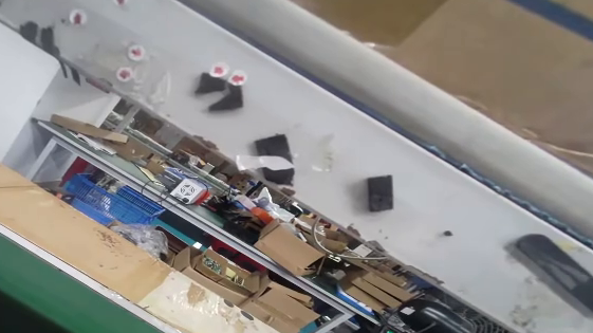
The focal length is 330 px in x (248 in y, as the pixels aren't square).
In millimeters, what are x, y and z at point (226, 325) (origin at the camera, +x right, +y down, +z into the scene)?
(-138, 489, 697)

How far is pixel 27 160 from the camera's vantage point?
6.185 ft

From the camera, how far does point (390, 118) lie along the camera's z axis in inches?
5.13

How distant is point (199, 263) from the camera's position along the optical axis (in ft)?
5.987

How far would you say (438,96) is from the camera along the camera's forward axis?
132mm

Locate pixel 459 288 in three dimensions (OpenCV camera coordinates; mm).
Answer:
(56, 58, 132)

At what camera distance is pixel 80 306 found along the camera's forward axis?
0.425 metres

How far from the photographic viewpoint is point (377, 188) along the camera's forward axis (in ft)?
0.422

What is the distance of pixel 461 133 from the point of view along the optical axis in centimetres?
13.2

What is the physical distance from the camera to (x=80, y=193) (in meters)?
2.173

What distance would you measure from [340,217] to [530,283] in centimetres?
6.7

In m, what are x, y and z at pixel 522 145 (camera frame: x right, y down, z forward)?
(0.062, -0.004, 0.133)

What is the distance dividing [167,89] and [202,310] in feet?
2.473

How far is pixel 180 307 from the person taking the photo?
0.629 meters
